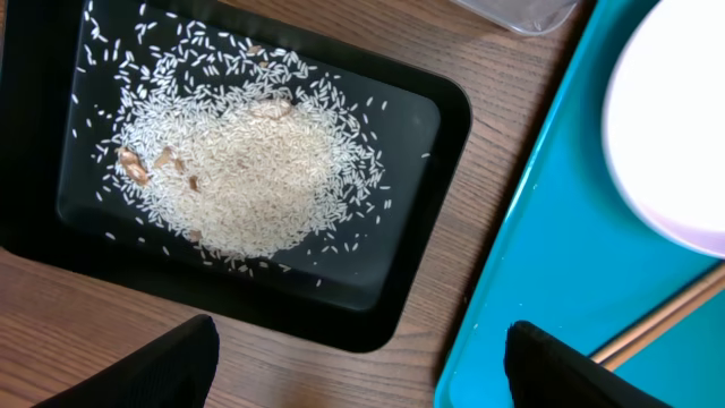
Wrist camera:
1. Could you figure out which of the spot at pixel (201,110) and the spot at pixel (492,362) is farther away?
spot at pixel (492,362)
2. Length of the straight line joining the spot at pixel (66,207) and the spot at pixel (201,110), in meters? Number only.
0.127
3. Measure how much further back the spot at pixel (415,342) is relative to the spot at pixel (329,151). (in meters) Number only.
0.038
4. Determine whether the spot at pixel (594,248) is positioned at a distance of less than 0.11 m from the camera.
no
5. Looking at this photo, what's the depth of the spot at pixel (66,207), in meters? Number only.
0.266
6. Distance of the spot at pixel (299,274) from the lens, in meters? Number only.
0.276
